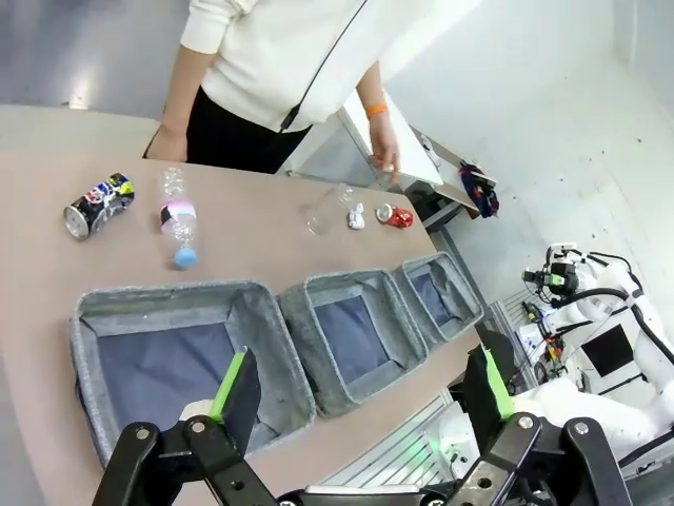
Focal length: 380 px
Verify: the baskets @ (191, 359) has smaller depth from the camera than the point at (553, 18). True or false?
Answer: true
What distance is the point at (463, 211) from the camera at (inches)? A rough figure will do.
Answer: 150 inches
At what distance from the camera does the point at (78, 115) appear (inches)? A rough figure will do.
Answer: 59 inches
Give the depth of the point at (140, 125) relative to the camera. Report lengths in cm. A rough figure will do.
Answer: 178 centimeters
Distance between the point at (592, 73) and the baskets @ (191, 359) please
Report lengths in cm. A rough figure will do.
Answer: 396 centimeters
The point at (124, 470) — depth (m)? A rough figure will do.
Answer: 0.08 meters
